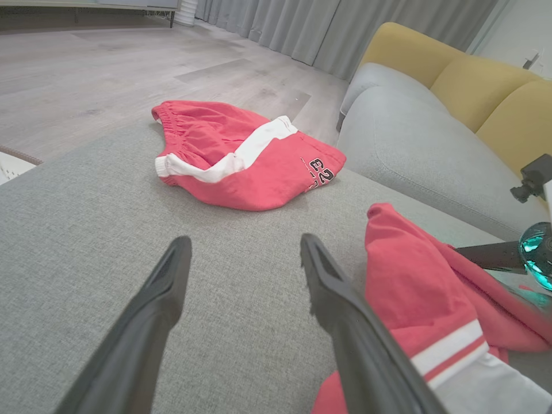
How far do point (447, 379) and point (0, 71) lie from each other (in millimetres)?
1636

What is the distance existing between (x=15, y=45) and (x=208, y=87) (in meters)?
0.992

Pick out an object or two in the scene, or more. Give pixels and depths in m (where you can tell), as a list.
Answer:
- shirt (411,282): 0.185 m
- shorts (233,161)

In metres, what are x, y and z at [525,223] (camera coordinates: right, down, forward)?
(0.561, 0.037, 0.673)

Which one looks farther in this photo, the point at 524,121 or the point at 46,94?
the point at 524,121

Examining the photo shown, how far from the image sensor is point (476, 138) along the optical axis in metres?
1.304

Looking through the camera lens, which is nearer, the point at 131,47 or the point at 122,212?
the point at 122,212

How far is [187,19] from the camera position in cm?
292.8

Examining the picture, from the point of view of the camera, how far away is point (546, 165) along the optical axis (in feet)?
0.891

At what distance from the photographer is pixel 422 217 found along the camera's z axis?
16.26 inches

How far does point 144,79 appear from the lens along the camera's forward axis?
1447 millimetres

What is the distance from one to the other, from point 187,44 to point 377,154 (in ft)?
7.481

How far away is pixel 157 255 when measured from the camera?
208mm

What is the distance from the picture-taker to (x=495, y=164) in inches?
38.44

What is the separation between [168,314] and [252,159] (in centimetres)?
28.3

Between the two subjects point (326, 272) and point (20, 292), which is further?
point (20, 292)

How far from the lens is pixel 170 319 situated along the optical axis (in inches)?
2.97

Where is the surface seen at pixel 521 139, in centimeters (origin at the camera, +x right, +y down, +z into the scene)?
(96.6, -26.6, 118.9)
